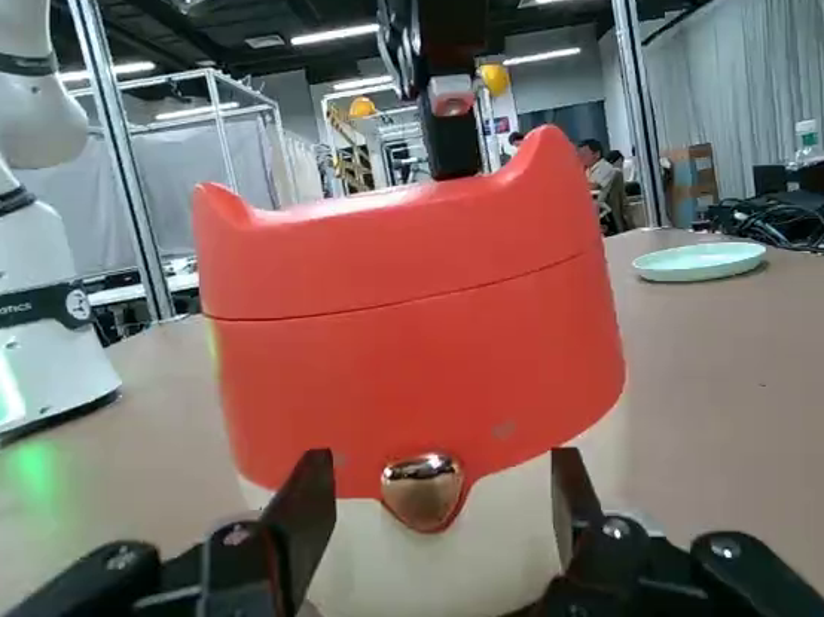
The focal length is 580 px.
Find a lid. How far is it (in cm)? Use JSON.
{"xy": [402, 244], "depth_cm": 17.9}
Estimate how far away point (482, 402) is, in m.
0.190
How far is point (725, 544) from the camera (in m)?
0.097
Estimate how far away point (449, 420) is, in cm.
18.8
